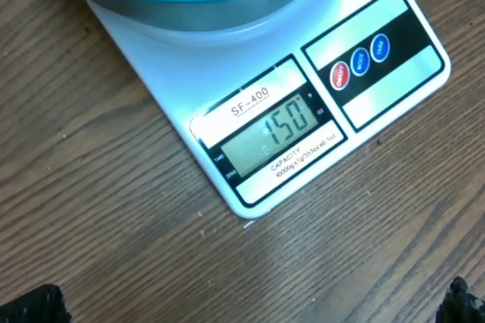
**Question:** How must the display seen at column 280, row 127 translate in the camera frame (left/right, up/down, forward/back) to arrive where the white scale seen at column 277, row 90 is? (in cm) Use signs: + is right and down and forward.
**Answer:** (+0, -2, +0)

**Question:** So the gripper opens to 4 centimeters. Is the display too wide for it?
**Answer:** No.

